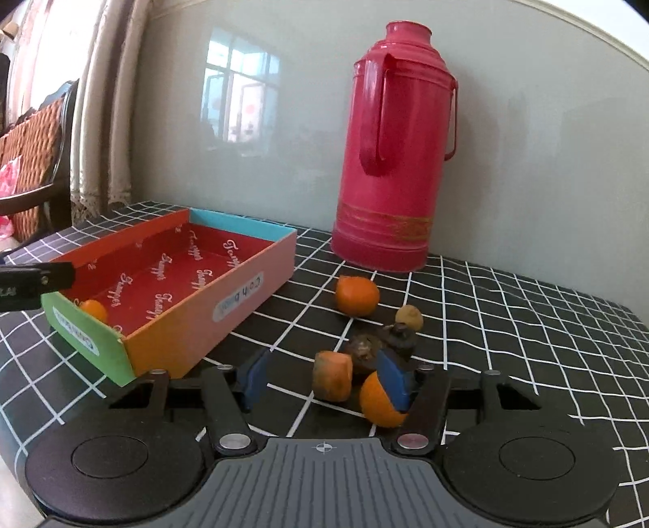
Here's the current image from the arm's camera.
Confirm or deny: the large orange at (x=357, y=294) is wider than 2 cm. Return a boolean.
True
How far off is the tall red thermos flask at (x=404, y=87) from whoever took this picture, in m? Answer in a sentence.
From the lens, the tall red thermos flask at (x=404, y=87) is about 0.307 m away.
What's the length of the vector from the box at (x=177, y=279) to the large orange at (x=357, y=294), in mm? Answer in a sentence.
A string stretched from the box at (x=177, y=279) to the large orange at (x=357, y=294) would measure 200 mm.
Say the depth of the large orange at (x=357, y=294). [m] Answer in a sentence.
The camera sees the large orange at (x=357, y=294) at a depth of 0.281 m.
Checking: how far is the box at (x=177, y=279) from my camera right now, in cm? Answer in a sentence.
The camera is separated from the box at (x=177, y=279) by 31.7 cm.
